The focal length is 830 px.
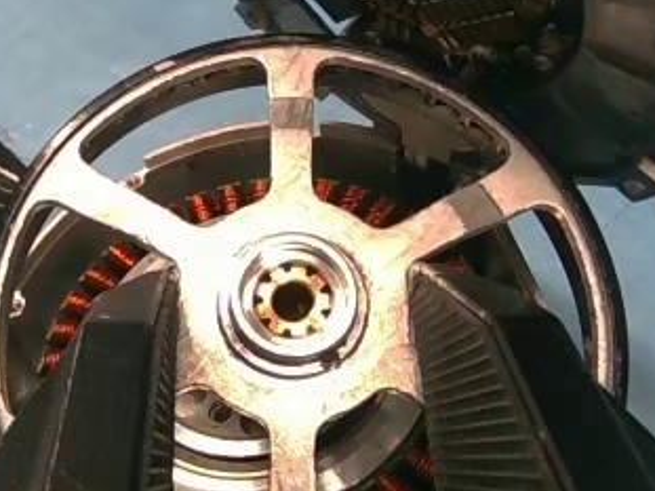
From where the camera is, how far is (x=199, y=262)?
0.10m

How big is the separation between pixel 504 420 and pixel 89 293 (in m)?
0.06

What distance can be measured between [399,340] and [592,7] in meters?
0.04

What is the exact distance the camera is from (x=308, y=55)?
109 millimetres

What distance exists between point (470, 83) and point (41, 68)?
166mm

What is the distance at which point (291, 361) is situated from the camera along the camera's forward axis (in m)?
0.10

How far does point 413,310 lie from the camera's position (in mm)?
97

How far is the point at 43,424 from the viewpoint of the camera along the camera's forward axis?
2.66 inches

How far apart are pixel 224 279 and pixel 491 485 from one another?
3.9 cm

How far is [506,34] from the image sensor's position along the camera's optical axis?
113mm

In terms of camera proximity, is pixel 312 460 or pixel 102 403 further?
pixel 312 460

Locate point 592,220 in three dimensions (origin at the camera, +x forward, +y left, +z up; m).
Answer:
(0.107, -0.032, 0.003)

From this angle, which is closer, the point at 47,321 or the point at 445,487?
the point at 445,487

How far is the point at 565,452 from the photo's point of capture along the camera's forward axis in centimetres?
7.0

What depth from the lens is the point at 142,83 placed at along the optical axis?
4.18 inches

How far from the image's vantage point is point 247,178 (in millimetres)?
115

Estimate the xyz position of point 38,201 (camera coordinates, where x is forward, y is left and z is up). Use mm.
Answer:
(104, 37, 6)

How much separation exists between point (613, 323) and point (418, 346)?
0.03 metres

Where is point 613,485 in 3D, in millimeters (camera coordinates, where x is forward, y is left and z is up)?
(68, -21, -18)

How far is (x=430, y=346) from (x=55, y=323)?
0.05m

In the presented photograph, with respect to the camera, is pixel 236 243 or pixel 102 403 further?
pixel 236 243
